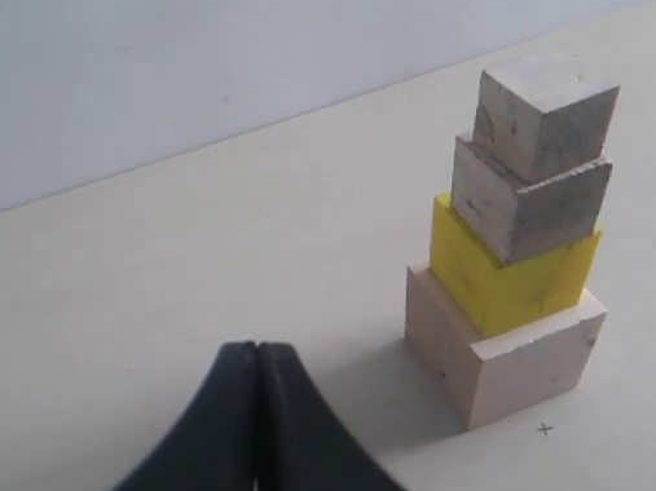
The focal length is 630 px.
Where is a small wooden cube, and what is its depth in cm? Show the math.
Location: (545, 113)
Edges: (522, 180), (559, 51)
Size in the image = sqrt((559 - 522)^2 + (180 - 51)^2) = 134 px
Physical size ≈ 5.9 cm
Depth = focal length * physical size / size in the image = 630 * 5.9 / 134 = 27.7 cm
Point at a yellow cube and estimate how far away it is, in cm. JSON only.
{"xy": [501, 295], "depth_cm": 33.3}
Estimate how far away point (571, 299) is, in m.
0.358
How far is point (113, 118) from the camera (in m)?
0.594
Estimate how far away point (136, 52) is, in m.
0.560
